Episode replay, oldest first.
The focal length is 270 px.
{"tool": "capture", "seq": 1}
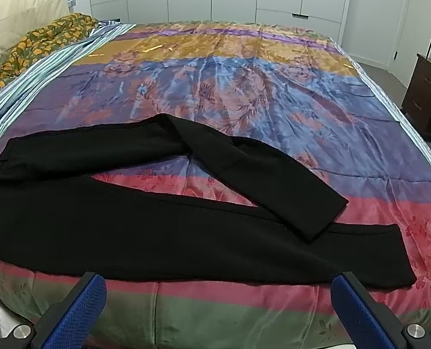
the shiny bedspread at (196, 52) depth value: 41.5 inches
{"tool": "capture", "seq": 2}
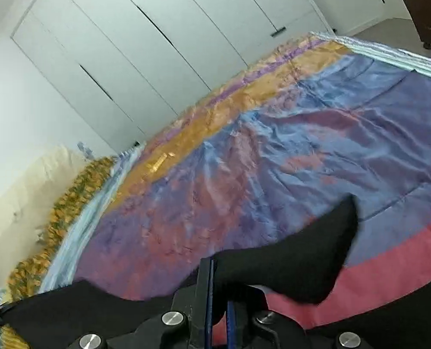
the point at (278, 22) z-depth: 75.8 inches
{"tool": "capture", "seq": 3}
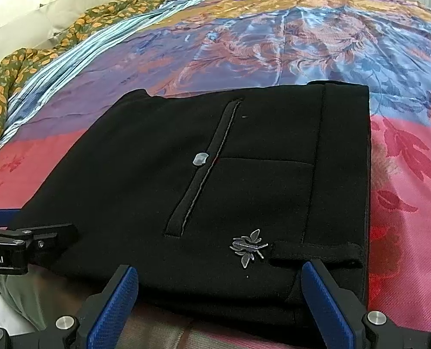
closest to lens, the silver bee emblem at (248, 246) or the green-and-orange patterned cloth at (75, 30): The silver bee emblem
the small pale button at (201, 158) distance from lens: 7.2 inches
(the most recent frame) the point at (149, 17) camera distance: 45.0 inches
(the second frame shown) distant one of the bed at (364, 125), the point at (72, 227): The point at (72, 227)
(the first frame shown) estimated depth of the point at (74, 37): 48.2 inches
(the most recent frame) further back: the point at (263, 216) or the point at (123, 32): The point at (123, 32)
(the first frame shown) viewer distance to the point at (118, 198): 17.7 inches
